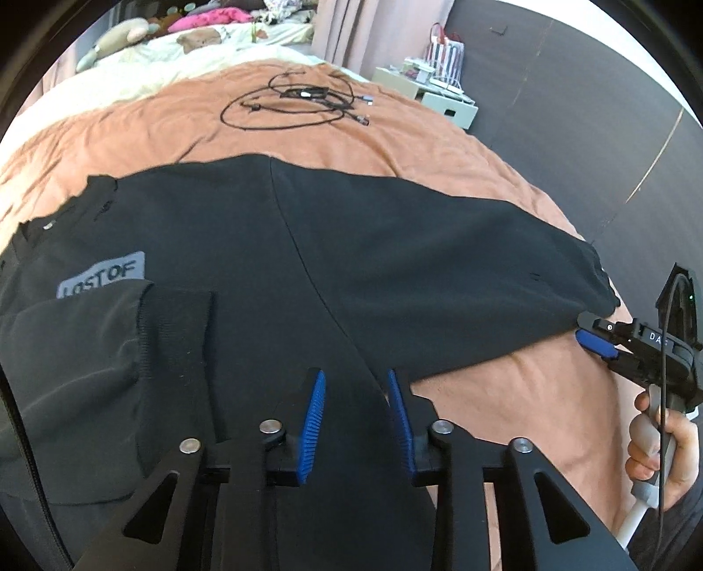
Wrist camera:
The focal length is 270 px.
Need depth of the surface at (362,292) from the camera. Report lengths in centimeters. 17.6
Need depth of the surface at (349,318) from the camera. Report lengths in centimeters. 16.3
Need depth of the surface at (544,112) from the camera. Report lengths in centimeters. 72.2
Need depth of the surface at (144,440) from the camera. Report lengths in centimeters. 9.4
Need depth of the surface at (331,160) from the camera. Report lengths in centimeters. 27.6
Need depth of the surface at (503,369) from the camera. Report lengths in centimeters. 16.9
